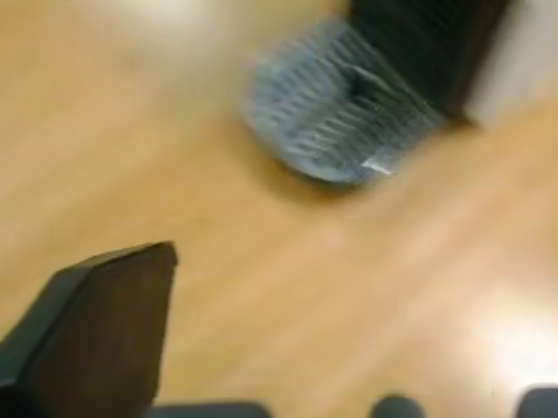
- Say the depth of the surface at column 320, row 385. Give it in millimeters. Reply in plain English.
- In camera coordinates, the surface at column 320, row 385 has a depth of 257 mm.
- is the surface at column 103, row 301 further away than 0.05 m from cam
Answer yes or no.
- yes
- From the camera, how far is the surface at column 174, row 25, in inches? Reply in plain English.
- The depth of the surface at column 174, row 25 is 14.2 in.
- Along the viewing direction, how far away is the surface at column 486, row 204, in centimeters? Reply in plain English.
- The distance between the lens and the surface at column 486, row 204 is 29.3 cm.
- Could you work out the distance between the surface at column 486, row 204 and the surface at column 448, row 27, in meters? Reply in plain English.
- The distance separating the surface at column 486, row 204 and the surface at column 448, row 27 is roughly 0.097 m.
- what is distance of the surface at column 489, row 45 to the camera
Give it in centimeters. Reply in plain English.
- In camera coordinates, the surface at column 489, row 45 has a depth of 24.3 cm.
